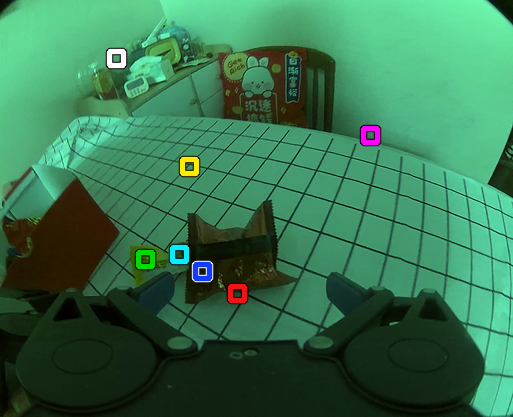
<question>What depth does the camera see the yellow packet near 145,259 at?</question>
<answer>around 0.211 meters</answer>
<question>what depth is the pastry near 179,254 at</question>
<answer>around 0.218 meters</answer>
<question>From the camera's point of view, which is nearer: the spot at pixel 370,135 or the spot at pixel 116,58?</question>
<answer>the spot at pixel 116,58</answer>
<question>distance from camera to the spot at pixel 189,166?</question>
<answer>around 0.360 meters</answer>
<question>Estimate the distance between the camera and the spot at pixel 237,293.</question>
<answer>around 0.218 meters</answer>
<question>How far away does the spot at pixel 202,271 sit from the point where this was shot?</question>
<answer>around 0.201 meters</answer>
